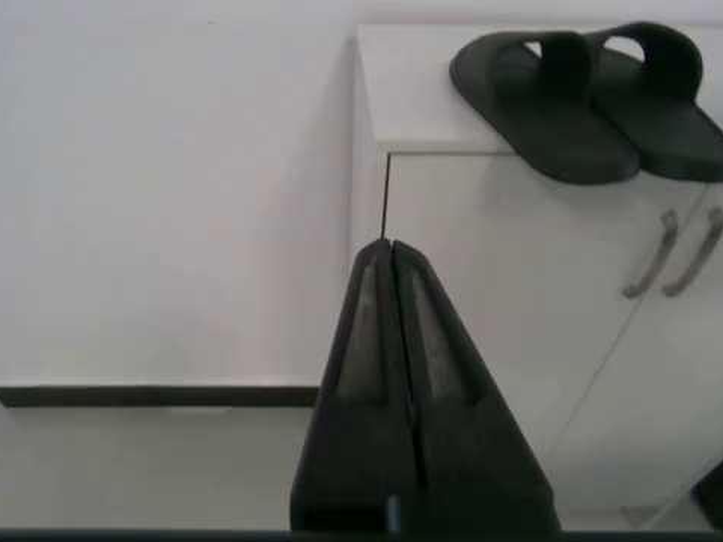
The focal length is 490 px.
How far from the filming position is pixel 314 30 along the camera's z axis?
31.6 cm

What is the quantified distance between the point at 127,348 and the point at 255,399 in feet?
0.541

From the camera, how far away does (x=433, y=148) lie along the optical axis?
20.5 cm

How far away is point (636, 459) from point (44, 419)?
655 millimetres

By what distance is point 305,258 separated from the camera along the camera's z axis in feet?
1.481

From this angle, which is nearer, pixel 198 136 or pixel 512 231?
pixel 512 231

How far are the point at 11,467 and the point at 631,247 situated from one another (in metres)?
0.670

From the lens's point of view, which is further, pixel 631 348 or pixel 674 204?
pixel 631 348

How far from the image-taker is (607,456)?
425 millimetres

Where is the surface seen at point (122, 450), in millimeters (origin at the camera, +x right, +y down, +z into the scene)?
(-285, 215, 575)

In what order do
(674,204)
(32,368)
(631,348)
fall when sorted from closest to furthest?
1. (674,204)
2. (631,348)
3. (32,368)

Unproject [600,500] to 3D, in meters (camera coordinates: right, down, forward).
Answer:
(0.244, 0.235, 0.500)

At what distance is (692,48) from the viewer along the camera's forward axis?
0.746 ft

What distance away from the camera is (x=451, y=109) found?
22.5cm

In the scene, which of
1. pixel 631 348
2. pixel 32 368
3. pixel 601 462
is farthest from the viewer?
pixel 32 368

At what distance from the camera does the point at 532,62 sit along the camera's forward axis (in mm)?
253

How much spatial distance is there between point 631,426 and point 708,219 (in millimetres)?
212

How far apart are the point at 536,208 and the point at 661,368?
0.185 meters

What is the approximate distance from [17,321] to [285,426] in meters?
0.318

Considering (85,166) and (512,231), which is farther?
(85,166)

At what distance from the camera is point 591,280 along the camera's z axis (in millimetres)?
269

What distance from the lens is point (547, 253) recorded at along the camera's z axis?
25.2 centimetres

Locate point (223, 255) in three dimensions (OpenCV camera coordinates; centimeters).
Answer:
(-12.6, -1.4, 44.7)
